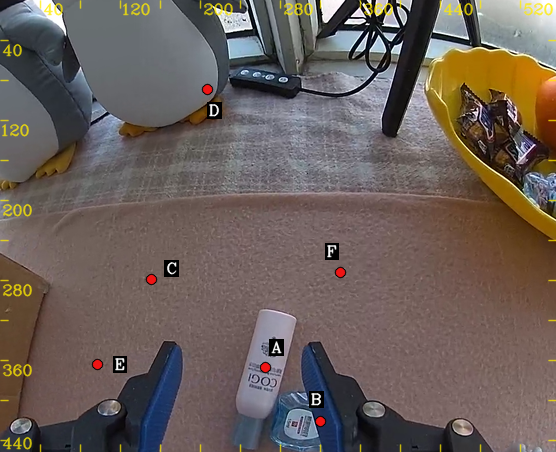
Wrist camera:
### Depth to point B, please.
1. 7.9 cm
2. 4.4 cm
1.

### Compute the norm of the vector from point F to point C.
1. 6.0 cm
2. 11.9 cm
2.

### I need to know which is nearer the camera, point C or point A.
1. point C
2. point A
2.

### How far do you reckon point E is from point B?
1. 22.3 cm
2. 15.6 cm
2.

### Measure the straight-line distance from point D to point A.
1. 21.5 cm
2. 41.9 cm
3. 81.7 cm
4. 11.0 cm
1.

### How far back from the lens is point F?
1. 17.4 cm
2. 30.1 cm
1.

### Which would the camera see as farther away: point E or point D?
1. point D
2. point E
1.

